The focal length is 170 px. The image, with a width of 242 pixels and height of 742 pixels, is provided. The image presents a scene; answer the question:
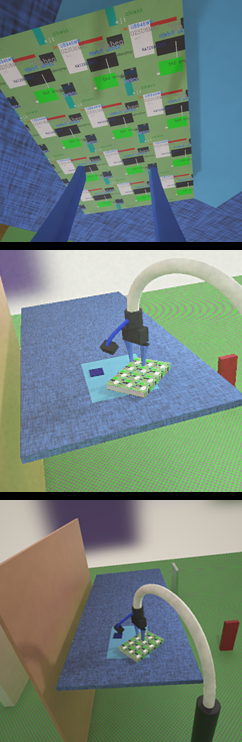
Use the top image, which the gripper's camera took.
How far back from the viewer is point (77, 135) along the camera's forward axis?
16.8cm

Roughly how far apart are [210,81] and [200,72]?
0.01 metres

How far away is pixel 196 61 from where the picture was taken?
0.478 ft

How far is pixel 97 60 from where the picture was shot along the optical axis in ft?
0.42

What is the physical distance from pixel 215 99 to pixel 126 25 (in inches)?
4.43

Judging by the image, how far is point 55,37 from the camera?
12.3 cm

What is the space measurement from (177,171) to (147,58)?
13.0 centimetres

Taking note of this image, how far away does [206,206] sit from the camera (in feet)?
0.85

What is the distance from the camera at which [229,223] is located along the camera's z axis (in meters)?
0.28

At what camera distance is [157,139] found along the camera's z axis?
166 millimetres

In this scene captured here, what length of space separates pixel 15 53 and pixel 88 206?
197 millimetres

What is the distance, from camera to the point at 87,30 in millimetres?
119

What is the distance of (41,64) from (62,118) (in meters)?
0.05

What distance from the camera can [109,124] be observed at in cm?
15.9

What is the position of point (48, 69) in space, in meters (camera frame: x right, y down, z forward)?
(-0.056, -0.040, 0.135)

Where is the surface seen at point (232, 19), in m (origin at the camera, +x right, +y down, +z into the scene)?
(0.089, -0.081, 0.127)

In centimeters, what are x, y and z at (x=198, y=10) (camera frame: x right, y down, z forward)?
(6.0, -8.6, 12.6)

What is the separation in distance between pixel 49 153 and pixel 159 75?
0.448 feet
